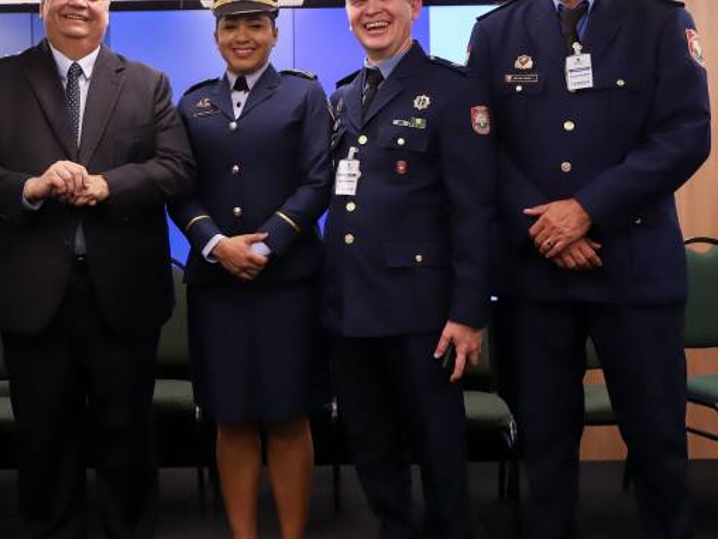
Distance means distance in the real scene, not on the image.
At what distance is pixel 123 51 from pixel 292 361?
288 centimetres

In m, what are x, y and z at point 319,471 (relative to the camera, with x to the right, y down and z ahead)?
(-0.20, 1.00, 4.52)

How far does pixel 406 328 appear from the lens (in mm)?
2501

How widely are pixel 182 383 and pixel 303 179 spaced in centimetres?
153

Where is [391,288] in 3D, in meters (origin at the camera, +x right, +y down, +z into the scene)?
(0.09, 0.05, 2.51)

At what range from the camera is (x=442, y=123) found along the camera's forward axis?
2483 millimetres

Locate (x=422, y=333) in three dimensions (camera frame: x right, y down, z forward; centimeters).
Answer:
(17, 17, 251)

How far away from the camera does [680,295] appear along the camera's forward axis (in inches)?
96.1

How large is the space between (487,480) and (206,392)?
211 cm

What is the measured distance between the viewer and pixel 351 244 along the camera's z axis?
2.55 meters

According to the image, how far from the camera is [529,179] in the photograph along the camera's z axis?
249 centimetres

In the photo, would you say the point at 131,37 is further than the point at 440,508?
Yes

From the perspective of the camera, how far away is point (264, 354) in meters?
2.60

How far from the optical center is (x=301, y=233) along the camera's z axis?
2603 mm

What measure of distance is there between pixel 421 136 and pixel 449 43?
2635 millimetres

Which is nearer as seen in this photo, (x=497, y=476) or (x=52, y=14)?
(x=52, y=14)

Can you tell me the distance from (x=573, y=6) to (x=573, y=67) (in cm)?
20

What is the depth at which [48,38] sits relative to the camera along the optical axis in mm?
2513

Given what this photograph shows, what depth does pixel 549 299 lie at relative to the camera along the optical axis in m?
2.46

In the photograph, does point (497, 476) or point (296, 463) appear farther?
point (497, 476)

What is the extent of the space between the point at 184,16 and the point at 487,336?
2.37 m
